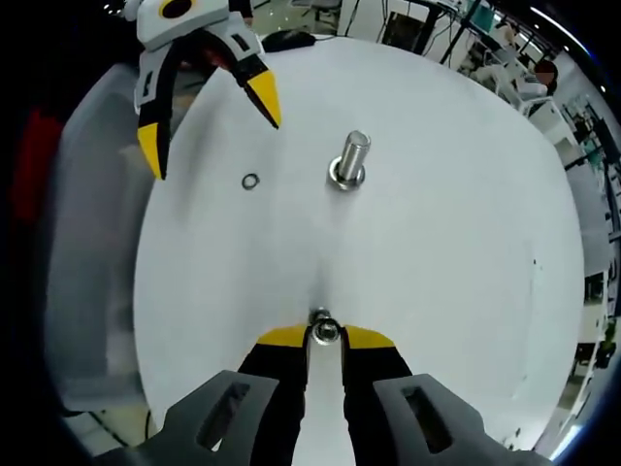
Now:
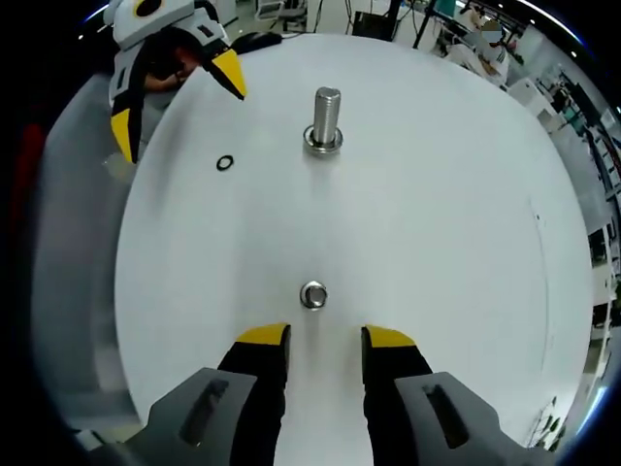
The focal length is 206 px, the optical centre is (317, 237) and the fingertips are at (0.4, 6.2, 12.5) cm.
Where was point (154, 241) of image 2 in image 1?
[177, 248]
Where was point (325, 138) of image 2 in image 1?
[349, 175]
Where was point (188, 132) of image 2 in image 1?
[213, 138]
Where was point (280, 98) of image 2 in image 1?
[309, 116]
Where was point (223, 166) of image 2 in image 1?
[248, 184]
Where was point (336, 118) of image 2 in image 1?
[362, 160]
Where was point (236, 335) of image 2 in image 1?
[257, 337]
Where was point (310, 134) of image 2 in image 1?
[334, 166]
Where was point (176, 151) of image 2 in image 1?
[200, 158]
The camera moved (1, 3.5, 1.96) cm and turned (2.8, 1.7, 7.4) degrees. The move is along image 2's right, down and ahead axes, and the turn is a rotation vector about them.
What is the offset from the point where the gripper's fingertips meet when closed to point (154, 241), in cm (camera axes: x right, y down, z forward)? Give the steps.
In image 1: (177, 248)
Lens distortion: too large to triangulate
Depth ≈ 15.4 cm
Right of the camera ≈ -15.8 cm
Down from the camera ≈ 0.4 cm
Offset = (right, down, depth) − fingertips = (-15.8, 0.4, 15.4) − (0.4, 6.2, 12.5) = (-16.2, -5.8, 2.9) cm
Is that point where the fingertips would close? no
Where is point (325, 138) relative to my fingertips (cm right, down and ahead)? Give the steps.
In image 1: (349, 175)
Lens distortion: too large to triangulate
Depth ≈ 16.3 cm
Right of the camera ≈ 0.7 cm
Down from the camera ≈ -8.5 cm
Offset = (right, down, depth) − fingertips = (0.7, -8.5, 16.3) − (0.4, 6.2, 12.5) = (0.3, -14.7, 3.8) cm
Is that point where the fingertips would close? no
